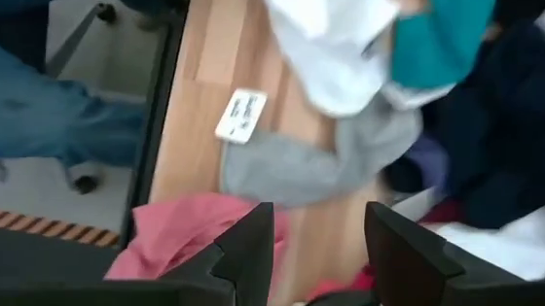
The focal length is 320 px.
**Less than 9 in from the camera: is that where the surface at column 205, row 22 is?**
no

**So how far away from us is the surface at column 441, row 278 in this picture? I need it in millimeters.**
60 mm

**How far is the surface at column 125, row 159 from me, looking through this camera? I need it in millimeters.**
681 mm

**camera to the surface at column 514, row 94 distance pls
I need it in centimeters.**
23 cm

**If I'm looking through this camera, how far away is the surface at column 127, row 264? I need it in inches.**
10 in

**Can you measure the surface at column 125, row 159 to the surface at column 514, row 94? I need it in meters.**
0.67 m

